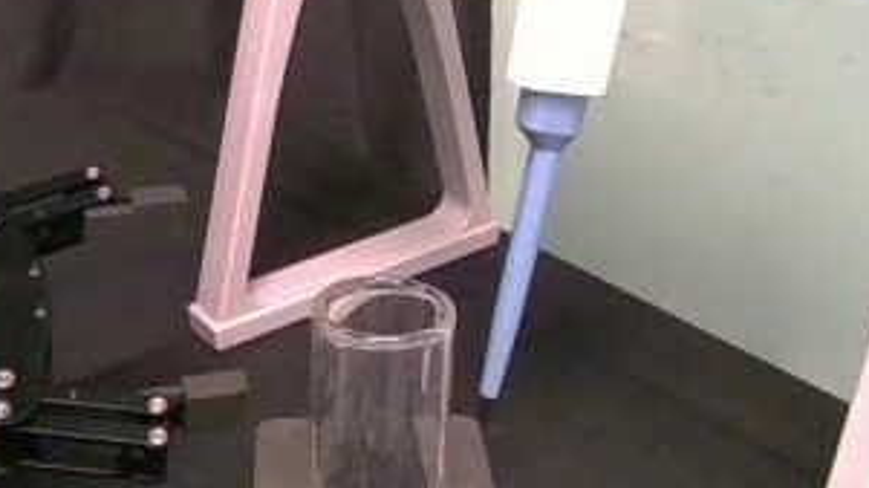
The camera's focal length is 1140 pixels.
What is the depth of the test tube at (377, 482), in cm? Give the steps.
Real span ≈ 1.6 cm
Edges: (316, 482), (443, 482)
Apparent span = 443 − 316 = 127 px
Distance = focal length × real span / apparent span = 1140 × 1.6 / 127 = 14.4 cm
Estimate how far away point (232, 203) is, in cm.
49.5
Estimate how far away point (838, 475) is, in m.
0.273
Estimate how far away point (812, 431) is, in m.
0.442
